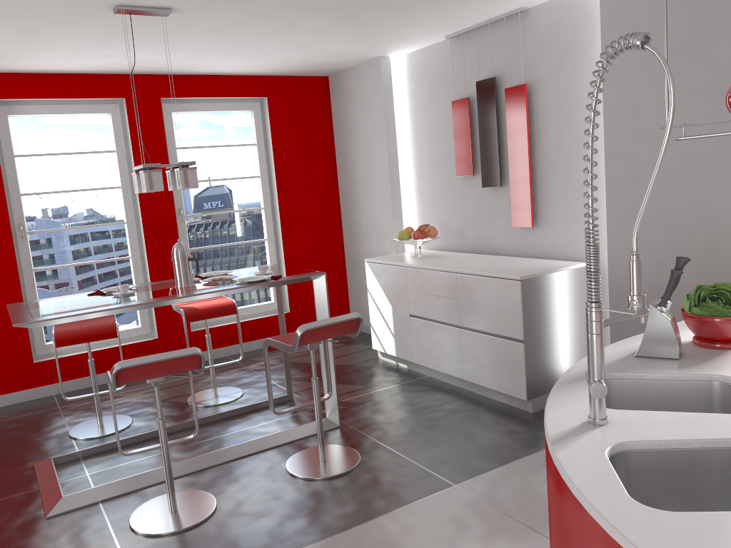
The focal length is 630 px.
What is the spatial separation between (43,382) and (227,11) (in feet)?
11.1

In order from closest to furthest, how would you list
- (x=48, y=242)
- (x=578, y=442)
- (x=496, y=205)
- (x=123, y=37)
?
1. (x=578, y=442)
2. (x=123, y=37)
3. (x=496, y=205)
4. (x=48, y=242)

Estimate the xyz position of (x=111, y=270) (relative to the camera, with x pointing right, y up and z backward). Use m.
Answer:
(-2.23, 0.03, -5.55)

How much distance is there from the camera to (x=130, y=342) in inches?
221

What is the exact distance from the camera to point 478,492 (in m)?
3.06

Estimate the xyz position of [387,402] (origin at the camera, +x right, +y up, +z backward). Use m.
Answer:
(0.15, -0.89, -4.41)

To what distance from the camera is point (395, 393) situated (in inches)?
180

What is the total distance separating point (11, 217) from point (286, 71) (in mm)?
2684

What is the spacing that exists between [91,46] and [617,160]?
3527 mm

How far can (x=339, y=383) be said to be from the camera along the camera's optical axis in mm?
4907

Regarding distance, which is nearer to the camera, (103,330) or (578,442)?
(578,442)

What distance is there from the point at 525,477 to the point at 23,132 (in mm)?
4594

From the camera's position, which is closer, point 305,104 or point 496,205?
point 496,205

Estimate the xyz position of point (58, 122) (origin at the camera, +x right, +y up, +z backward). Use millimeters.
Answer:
(-2538, 1256, -5241)

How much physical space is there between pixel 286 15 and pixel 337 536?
3.05 m

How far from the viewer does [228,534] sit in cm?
288

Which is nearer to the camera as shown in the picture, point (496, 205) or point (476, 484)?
point (476, 484)

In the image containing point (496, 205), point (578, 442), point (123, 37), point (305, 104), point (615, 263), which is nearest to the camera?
point (578, 442)

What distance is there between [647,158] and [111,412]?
4.02 m

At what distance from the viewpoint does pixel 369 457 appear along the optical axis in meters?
3.55

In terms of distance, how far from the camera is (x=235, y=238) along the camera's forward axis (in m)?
6.11

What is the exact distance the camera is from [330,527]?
9.39 ft

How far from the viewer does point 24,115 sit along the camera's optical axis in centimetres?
511
